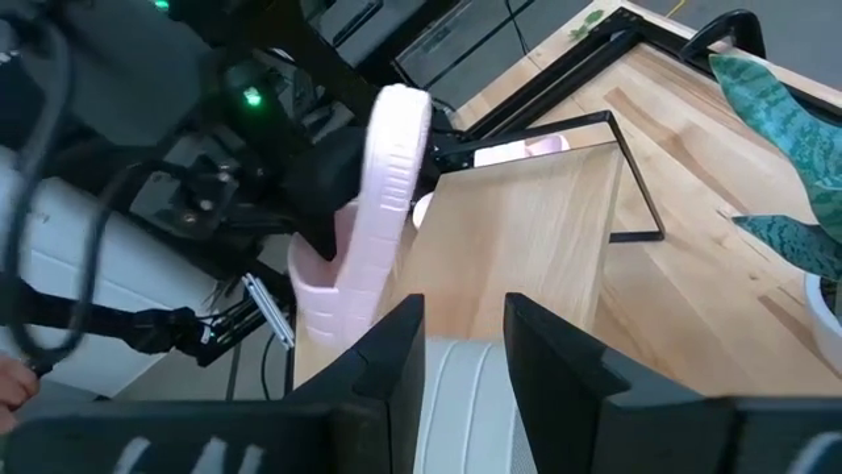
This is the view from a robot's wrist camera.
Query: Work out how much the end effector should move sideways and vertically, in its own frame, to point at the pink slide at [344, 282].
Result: The gripper should go 6.6 cm left and 6.8 cm down.
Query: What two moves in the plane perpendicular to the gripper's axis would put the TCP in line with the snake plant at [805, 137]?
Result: You'd move 18.4 cm right and 2.8 cm up.
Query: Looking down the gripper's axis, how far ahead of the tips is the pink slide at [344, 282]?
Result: Something like 15.3 cm.
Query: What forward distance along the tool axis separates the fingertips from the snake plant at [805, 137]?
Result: It's 12.6 cm.
